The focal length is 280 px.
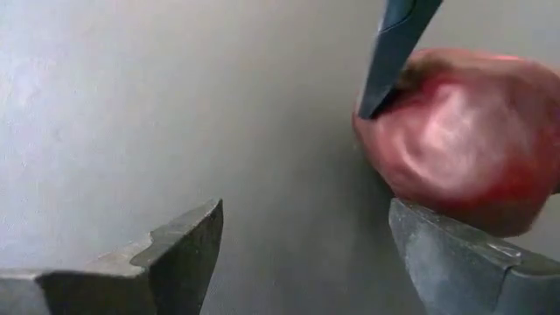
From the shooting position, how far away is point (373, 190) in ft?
0.450

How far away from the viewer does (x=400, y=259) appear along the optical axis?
128 mm

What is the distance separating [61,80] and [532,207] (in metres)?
0.215

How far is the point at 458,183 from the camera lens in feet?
0.280

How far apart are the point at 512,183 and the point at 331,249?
0.242ft

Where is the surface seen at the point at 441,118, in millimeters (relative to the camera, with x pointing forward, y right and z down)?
(88, 50, -13)

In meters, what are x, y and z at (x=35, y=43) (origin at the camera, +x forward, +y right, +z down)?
(0.161, -0.141, -0.067)

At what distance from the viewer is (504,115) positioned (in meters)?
0.081

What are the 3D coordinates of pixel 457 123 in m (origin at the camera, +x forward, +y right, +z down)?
(0.086, 0.053, -0.011)

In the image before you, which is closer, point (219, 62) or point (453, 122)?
point (453, 122)

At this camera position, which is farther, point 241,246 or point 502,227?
point 241,246

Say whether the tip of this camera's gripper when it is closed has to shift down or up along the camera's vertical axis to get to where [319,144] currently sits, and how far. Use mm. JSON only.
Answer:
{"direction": "up", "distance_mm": 27}

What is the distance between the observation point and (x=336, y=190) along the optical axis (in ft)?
0.451

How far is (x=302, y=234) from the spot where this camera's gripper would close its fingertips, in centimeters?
2.6

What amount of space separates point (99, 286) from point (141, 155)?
0.354 feet

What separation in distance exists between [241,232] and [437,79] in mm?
100

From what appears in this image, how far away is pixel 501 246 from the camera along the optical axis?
2.64 inches

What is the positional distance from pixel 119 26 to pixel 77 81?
0.041m

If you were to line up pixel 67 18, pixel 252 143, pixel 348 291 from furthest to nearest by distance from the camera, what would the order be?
pixel 67 18, pixel 252 143, pixel 348 291

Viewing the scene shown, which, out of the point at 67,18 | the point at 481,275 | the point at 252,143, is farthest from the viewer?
the point at 67,18

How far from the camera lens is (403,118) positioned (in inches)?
3.81

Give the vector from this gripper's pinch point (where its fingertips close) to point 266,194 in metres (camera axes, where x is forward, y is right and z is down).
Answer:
(0.027, -0.018, -0.003)

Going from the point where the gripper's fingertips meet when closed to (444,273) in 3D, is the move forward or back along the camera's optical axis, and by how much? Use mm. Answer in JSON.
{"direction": "back", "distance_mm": 34}

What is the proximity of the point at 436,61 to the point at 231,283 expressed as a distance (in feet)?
0.389

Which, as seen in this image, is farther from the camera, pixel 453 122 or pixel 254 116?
pixel 254 116

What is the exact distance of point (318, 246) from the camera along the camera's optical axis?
0.129 meters

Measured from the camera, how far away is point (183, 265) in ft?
0.238
